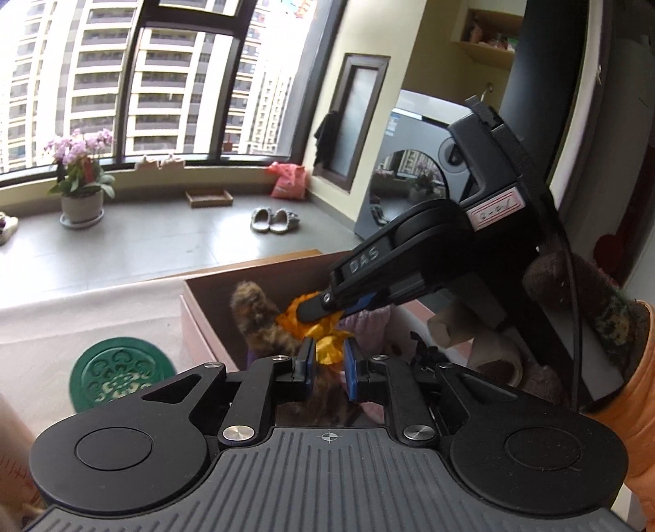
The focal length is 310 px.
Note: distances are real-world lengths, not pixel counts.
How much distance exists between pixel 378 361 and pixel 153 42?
2.079 meters

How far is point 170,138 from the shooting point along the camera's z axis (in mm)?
1691

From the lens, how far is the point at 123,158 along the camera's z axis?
1.531m

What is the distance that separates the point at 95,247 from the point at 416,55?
200.2 cm

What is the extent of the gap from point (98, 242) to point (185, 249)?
46.8cm

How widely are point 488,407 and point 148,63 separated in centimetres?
210.3

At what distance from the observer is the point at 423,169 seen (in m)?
1.451

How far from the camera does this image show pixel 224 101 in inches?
67.81

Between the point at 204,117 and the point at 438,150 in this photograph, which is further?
the point at 204,117

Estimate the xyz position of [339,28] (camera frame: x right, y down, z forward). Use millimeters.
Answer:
(86, -1793, 1750)

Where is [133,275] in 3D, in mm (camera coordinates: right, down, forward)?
(-800, 26, 1079)

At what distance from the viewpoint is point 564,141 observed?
873 mm

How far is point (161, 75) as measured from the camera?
1.393 metres

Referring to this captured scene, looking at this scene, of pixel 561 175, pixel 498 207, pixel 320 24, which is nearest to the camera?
pixel 498 207

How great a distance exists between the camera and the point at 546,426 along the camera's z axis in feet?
0.171

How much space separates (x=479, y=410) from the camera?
0.212ft

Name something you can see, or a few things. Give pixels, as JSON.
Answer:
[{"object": "cardboard box", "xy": [205, 315]}, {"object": "brown furry toy", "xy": [256, 315]}, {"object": "green lid", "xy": [117, 375]}]

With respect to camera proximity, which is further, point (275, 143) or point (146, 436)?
point (275, 143)
